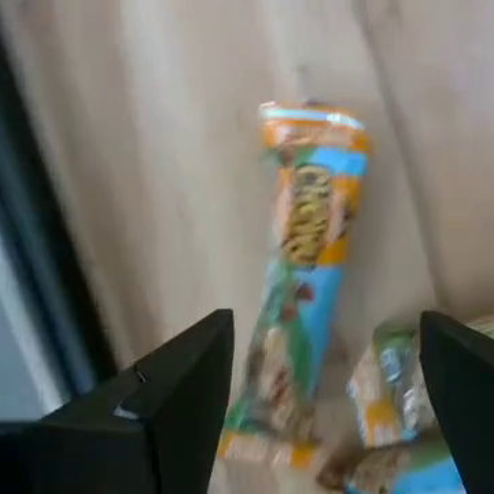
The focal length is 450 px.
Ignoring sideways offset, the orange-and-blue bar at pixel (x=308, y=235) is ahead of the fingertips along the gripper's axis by 5 centimetres.
